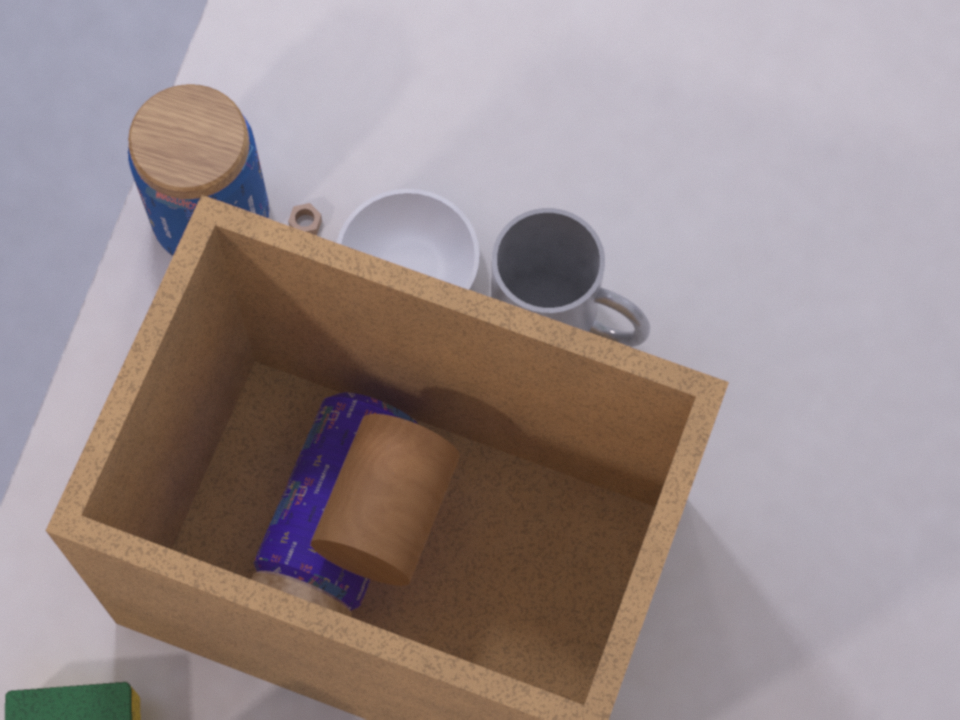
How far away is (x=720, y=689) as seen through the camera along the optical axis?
4.012 feet

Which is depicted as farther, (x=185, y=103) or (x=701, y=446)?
(x=185, y=103)

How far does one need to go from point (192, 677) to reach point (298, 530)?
12.2cm

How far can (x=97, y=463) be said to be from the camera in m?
1.039

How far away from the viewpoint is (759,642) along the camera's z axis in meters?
1.233

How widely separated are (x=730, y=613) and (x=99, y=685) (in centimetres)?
38.2

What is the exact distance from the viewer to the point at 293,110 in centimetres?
135.3

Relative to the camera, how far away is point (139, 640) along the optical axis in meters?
1.231

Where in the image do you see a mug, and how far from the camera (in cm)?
(560, 274), 130.9 cm

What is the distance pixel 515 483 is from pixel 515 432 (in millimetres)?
51

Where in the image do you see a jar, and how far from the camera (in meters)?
[193,158], 1.211 meters

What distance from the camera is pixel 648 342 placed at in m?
1.298

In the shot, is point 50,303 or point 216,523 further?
point 50,303

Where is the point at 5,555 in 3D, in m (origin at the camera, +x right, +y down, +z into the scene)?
(-0.293, 0.121, 1.248)

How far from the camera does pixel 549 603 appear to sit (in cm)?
123.7

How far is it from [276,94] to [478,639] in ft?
1.296

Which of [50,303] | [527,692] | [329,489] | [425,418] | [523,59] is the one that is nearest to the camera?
[527,692]

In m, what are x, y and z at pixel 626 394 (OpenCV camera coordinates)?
(0.079, 0.019, 1.090)

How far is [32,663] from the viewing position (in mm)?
1226
